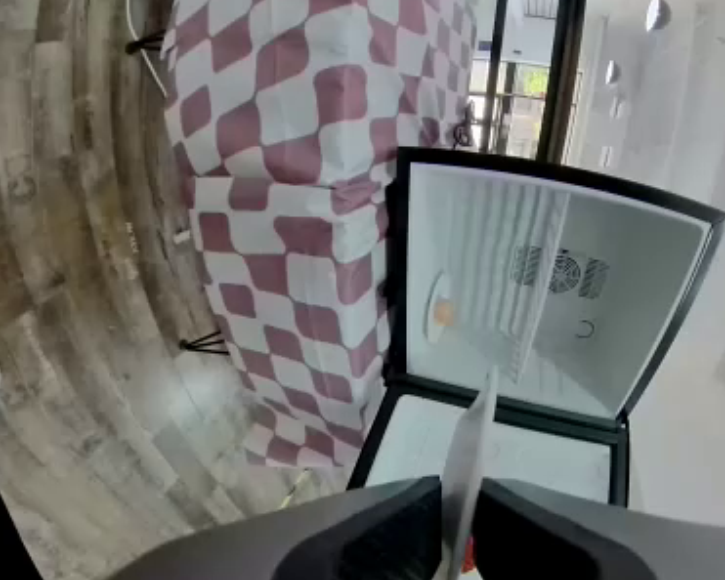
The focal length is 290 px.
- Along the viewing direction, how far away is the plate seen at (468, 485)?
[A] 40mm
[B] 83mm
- B
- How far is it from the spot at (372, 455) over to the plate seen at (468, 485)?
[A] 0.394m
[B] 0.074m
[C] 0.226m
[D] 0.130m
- A
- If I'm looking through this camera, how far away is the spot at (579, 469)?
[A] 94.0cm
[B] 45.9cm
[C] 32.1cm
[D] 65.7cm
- C
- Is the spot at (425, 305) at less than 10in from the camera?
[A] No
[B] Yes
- A
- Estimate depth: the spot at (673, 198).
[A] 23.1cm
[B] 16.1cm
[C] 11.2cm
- A
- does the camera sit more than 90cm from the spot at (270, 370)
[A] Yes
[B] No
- B
